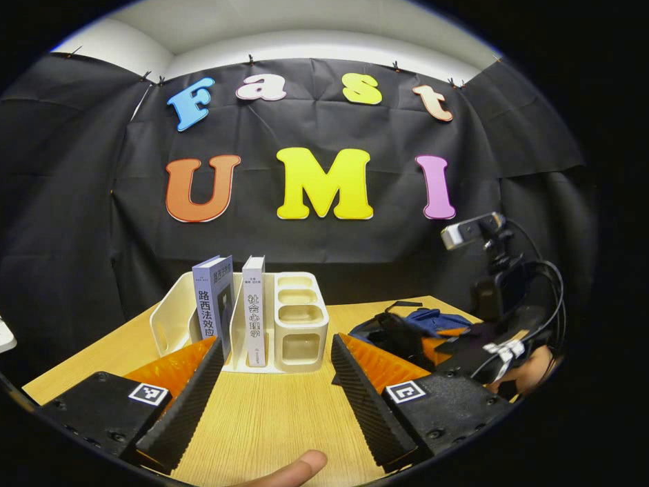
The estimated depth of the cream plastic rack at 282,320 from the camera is 14.9 inches.
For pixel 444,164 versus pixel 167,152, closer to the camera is pixel 167,152.
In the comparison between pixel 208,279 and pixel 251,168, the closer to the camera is pixel 208,279.
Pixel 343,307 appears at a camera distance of 29.1 inches.
